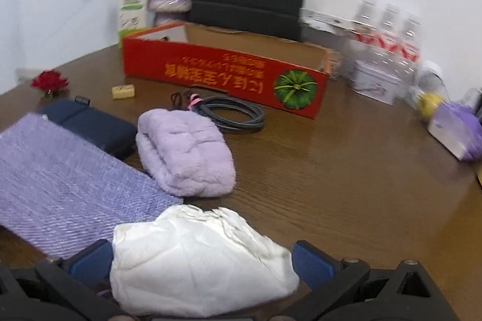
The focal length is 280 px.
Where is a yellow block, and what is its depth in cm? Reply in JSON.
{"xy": [123, 91], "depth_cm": 35.7}
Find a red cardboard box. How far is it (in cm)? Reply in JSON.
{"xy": [224, 73], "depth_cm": 36.7}
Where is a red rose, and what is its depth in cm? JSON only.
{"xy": [49, 81], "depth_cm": 35.5}
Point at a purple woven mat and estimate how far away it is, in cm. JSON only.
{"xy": [54, 180], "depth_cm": 15.4}
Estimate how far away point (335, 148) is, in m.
0.304
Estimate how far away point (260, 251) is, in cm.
16.6
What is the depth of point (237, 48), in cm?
54.5
